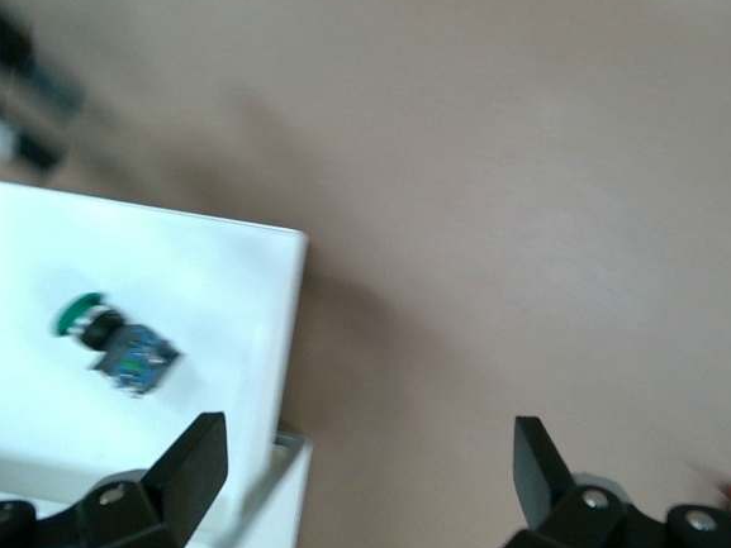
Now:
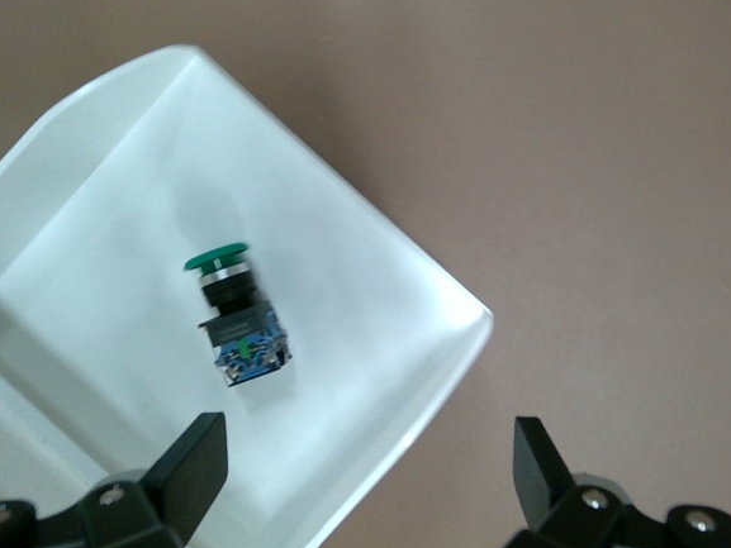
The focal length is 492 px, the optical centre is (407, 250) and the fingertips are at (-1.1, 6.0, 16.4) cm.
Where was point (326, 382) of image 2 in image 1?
[222, 356]
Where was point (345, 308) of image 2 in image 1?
[200, 295]
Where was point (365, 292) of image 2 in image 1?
[216, 277]
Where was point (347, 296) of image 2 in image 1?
[202, 288]
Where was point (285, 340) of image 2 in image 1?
[167, 343]
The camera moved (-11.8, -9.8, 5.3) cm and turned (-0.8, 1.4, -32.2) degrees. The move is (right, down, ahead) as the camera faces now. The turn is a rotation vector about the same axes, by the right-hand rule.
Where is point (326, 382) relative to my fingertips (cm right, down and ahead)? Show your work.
Same point in image 1: (222, 356)
Lens distortion: small
With the camera's turn undone = (222, 356) rotated by (0.8, -1.4, 32.2) degrees = (182, 231)
Shift in y = 231 - 382 = -151 px
Pixels from centre = 231 - 250 = -19 px
Depth = (focal length * move down - pixels from centre * move ahead) / shift = (492 * (-9.8) - (-19) * 5.3) / (-151) = (-4821.6 - (-100.7)) / (-151) = -4720.9 / (-151) = 31.3 cm
Right of the camera = (x - centre x) * depth / focal length = (326 - 407) * 31.3 / 492 = -5.2 cm
Down from the camera = (y - centre y) * depth / focal length = (382 - 250) * 31.3 / 492 = 8.4 cm
From the fingertips = (right, down, depth) - fingertips = (-5.2, 8.4, 31.3) - (-1.1, 6.0, 16.4) = (-4.1, 2.4, 14.9) cm
Between the fingers? no
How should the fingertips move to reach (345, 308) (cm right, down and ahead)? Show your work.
Same point in image 1: (200, 295)
Lens distortion: small
With the camera's turn undone = (200, 295) rotated by (0.8, -1.4, 32.2) degrees = (196, 167)
Shift in x = 196 - 345 = -149 px
Pixels from centre = 196 - 407 = -211 px
Depth = (focal length * move right - pixels from centre * move ahead) / shift = (492 * (-11.8) - (-211) * 5.3) / (-149) = (-5805.6 - (-1118.3)) / (-149) = -4687.3 / (-149) = 31.5 cm
Right of the camera = (x - centre x) * depth / focal length = (345 - 407) * 31.5 / 492 = -4.0 cm
Down from the camera = (y - centre y) * depth / focal length = (308 - 250) * 31.5 / 492 = 3.7 cm
From the fingertips = (right, down, depth) - fingertips = (-4.0, 3.7, 31.5) - (-1.1, 6.0, 16.4) = (-2.9, -2.3, 15.1) cm
Between the fingers? no
